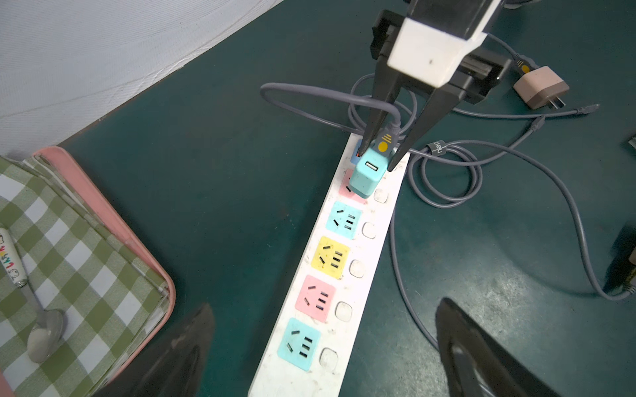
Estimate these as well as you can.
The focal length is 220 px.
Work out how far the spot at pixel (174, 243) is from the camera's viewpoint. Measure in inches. 11.2
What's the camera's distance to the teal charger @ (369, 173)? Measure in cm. 20.6
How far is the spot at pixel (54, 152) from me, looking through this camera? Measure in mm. 321
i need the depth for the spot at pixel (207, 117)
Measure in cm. 34.5
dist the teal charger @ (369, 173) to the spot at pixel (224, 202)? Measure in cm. 19.7
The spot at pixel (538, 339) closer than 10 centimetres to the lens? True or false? false
